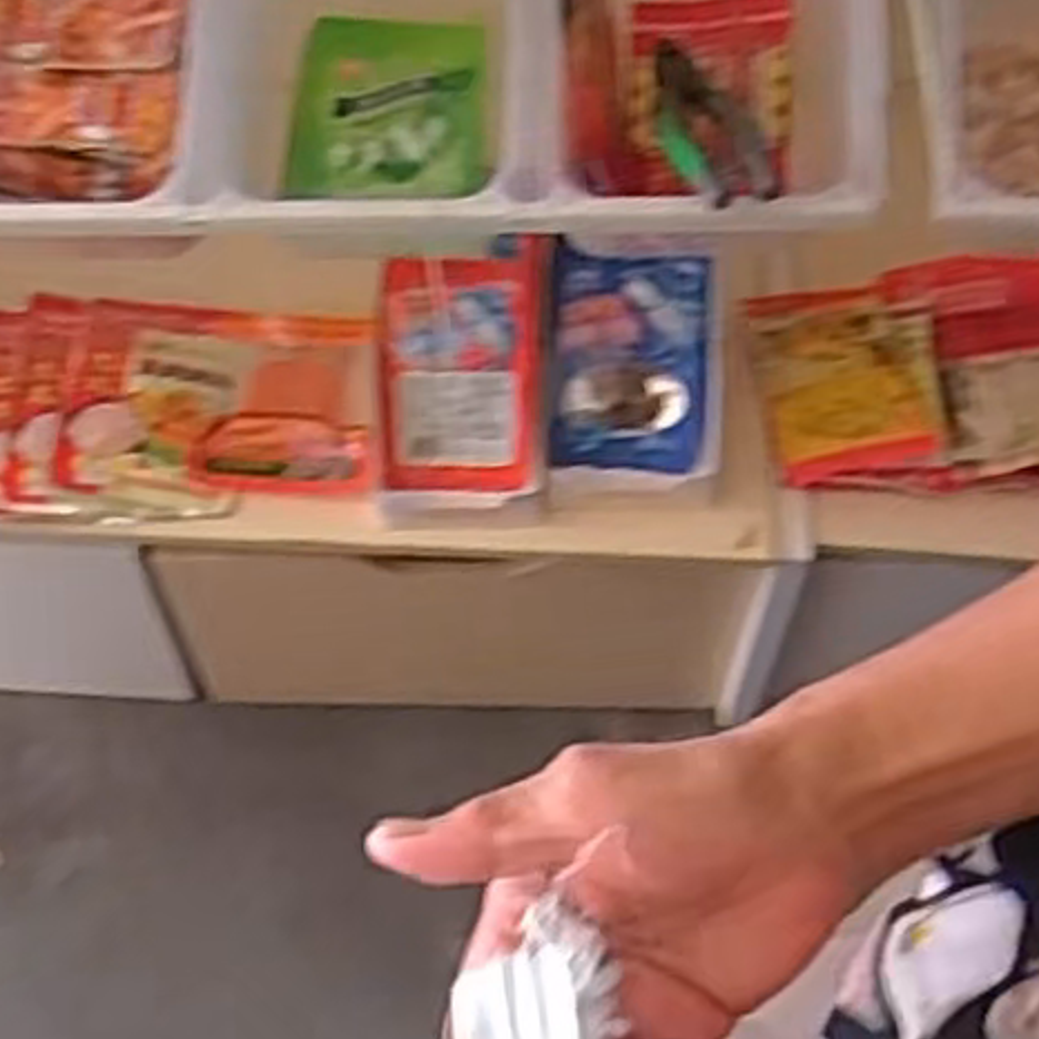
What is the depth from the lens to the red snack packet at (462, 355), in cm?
108.3
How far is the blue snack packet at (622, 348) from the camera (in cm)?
110.0
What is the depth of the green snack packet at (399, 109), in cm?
97.9
